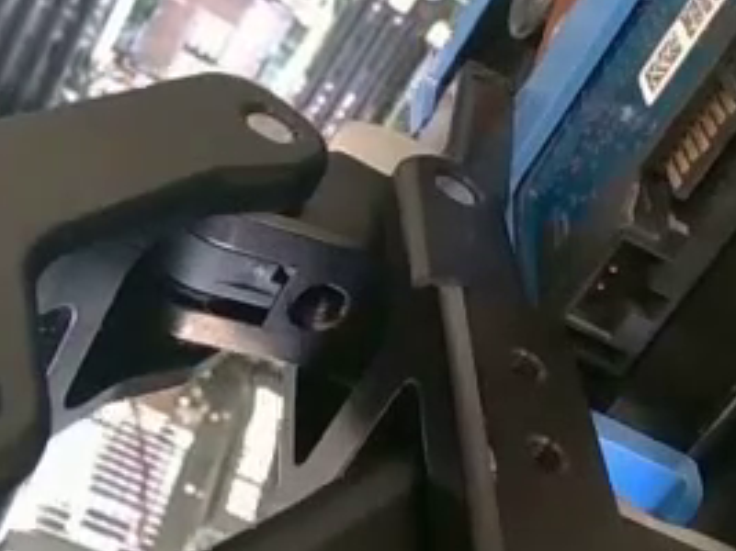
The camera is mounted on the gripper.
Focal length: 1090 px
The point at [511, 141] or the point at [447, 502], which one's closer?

The point at [447, 502]

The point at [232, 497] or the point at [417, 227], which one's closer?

The point at [417, 227]

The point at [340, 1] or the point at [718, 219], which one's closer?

The point at [718, 219]

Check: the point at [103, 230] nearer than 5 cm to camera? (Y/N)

N

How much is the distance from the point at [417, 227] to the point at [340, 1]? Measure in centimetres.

36.4 cm

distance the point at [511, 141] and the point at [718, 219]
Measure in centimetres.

4.0 cm

